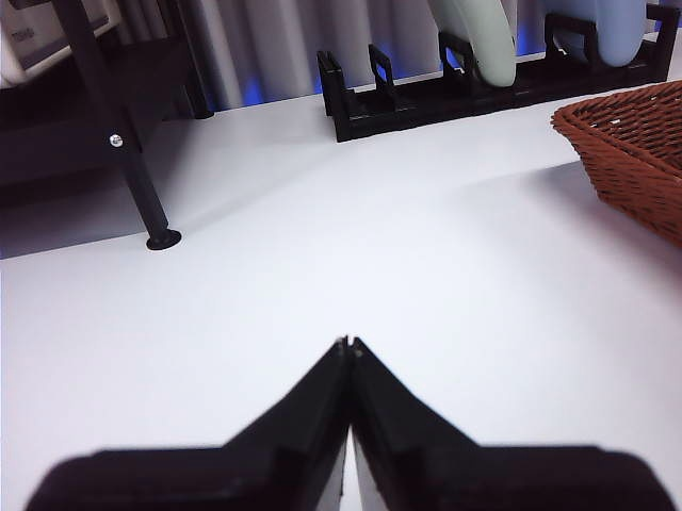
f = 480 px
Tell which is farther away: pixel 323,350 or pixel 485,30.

Pixel 485,30 is further.

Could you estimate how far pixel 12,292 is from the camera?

Approximately 38.5 cm.

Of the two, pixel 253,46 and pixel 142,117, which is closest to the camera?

Pixel 142,117, it seems.

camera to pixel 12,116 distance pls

Pixel 12,116 sits about 36.7 cm away.

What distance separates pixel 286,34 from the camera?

It's roughly 70.6 cm from the lens.

